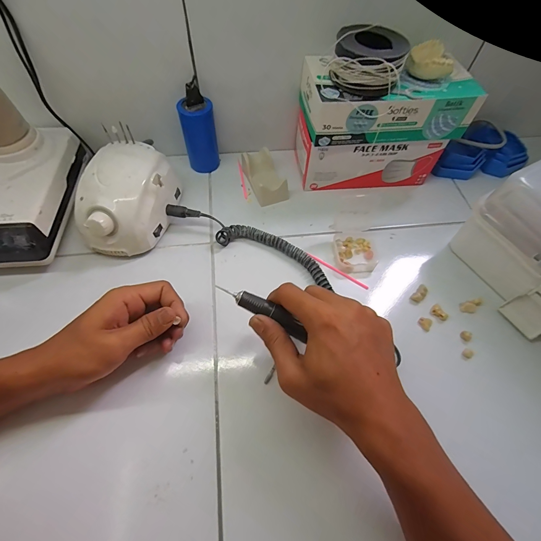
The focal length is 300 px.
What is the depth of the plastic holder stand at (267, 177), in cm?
47.9
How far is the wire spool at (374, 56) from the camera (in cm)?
36.0
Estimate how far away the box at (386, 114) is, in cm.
40.7
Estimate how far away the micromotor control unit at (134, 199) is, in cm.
40.7
